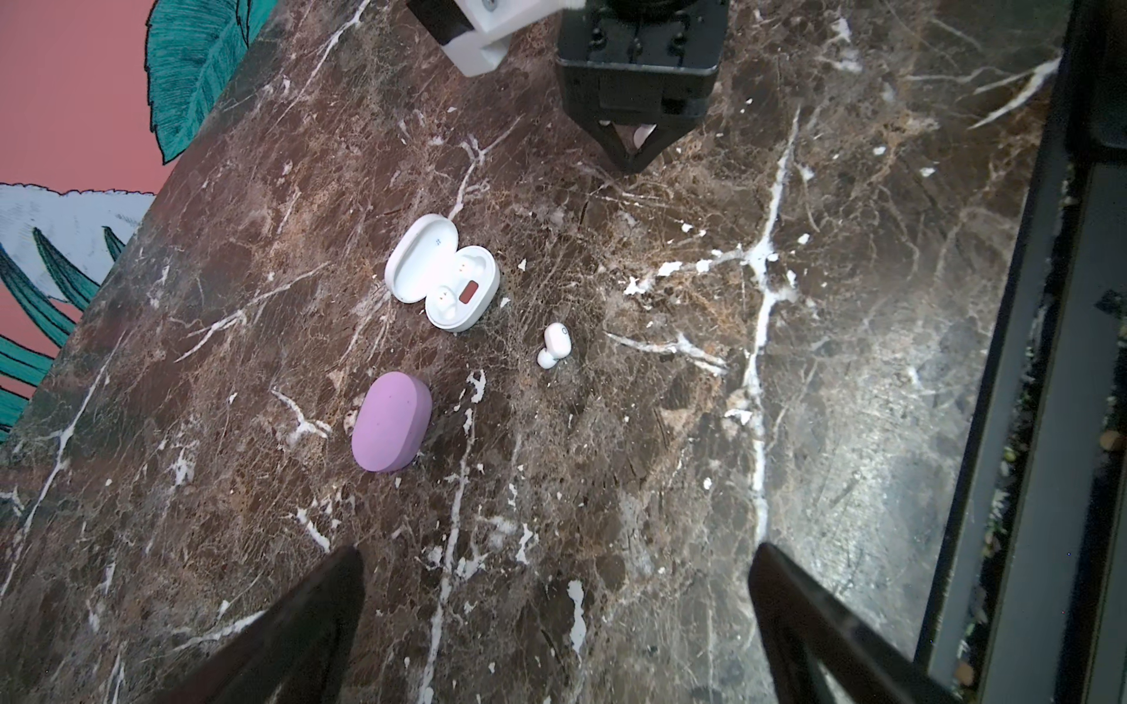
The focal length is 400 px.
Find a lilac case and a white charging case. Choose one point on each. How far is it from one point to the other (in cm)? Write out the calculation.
Lilac case: at (393, 419), depth ≈ 24.7 cm
White charging case: at (424, 270), depth ≈ 26.6 cm
Offset in the image plane ≈ 9.1 cm
Depth offset = 26.6 - 24.7 = 1.9 cm
Straight-line distance = √(offset in the image plane² + depth offset²) = √(9.1² + 1.9²) = 9.3 cm
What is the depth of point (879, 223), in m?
0.22
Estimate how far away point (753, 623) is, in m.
0.19
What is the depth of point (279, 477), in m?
0.29
